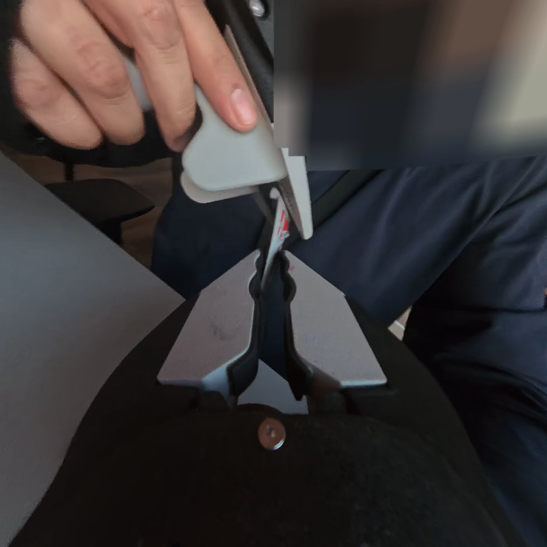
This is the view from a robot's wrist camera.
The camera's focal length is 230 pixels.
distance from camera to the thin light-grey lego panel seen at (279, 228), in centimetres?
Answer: 13.7 centimetres.
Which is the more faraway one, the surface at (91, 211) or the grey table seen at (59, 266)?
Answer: The surface at (91, 211).
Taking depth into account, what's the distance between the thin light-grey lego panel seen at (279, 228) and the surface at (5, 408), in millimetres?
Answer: 170 millimetres.
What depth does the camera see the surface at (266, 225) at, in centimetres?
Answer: 25.8 centimetres.
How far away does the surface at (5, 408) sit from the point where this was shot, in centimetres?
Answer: 11.6 centimetres.
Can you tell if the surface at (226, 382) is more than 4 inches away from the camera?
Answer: No.
